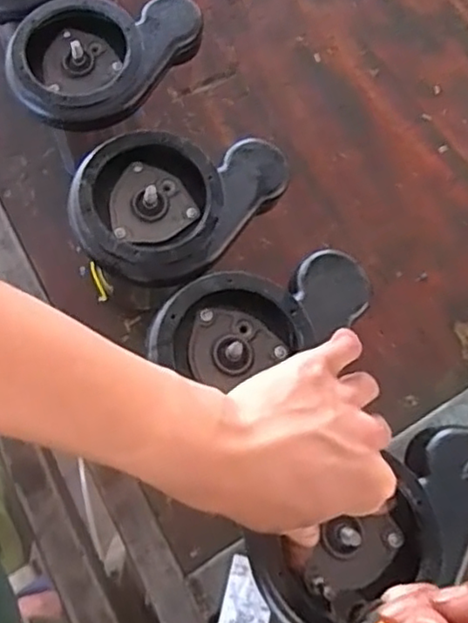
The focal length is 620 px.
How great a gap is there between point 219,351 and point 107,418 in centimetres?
17.3

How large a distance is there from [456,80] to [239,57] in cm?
25.5

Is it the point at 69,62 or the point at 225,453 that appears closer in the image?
the point at 225,453

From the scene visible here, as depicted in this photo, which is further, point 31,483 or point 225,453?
point 31,483

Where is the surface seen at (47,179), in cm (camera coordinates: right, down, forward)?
(-19.9, -14.0, 63.9)

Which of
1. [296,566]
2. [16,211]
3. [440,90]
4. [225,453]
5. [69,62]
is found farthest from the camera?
[440,90]

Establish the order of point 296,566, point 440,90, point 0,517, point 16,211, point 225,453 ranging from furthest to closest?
point 440,90 > point 16,211 > point 0,517 > point 296,566 > point 225,453

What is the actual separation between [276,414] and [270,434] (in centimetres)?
1.4

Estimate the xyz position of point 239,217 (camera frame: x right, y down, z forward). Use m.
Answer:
(0.004, -0.072, 0.471)

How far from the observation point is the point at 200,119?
0.688m

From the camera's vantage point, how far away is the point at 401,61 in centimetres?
73.2

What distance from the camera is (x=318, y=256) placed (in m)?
0.468

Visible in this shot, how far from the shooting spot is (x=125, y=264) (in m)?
0.448

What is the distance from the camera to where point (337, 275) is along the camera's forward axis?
0.468 m

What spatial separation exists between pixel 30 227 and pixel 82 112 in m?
0.190

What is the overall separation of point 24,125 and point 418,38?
48.4cm

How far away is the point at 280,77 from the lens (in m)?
0.713

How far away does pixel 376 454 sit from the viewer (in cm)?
37.0

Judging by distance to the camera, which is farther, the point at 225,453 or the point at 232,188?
the point at 232,188

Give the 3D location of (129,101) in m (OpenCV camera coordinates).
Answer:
(-0.085, -0.172, 0.486)

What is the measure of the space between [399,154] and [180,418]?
493 millimetres

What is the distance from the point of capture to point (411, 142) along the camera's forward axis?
709 millimetres

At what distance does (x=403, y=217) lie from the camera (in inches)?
26.91
